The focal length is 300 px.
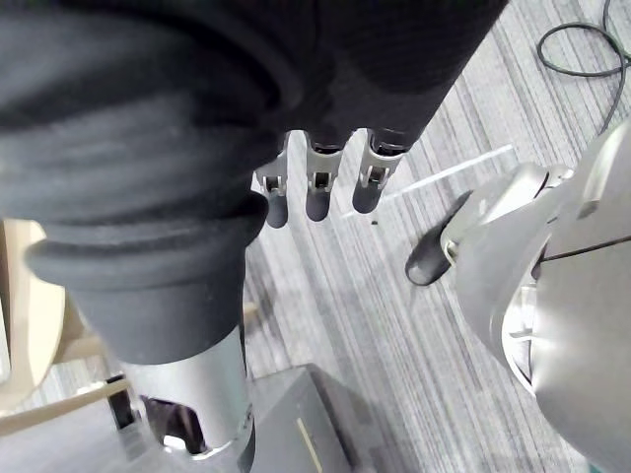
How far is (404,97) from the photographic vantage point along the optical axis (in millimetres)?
77

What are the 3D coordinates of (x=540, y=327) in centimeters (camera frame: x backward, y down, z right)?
(-17.0, 4.5, 13.2)

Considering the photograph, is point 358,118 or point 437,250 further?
point 437,250

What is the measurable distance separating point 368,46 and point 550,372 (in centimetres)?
18.9

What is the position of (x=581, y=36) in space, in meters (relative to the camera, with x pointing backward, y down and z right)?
(-0.518, -0.378, 0.487)

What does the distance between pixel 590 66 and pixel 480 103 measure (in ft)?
0.61

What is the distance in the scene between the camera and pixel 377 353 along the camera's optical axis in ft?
2.01

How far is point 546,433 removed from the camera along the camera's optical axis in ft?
1.72

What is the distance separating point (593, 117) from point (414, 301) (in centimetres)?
43.9

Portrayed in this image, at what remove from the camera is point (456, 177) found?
57.3cm

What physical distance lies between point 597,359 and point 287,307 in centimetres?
57.8

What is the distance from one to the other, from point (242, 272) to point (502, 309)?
7.30 inches

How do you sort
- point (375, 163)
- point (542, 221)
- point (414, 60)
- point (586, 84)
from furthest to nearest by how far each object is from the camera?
point (586, 84) > point (542, 221) > point (375, 163) > point (414, 60)

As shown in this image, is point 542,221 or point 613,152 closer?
point 613,152

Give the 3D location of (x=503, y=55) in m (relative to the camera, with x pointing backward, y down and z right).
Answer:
(-0.545, -0.354, 0.358)

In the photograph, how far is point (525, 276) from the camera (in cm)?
18.3

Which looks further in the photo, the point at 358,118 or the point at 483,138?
the point at 483,138

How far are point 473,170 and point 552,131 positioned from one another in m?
0.14

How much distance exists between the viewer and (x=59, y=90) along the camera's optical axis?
37 millimetres

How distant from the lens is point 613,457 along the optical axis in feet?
0.40

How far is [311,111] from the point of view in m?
0.07

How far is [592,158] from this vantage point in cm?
15.8

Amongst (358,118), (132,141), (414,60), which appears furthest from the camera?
(358,118)
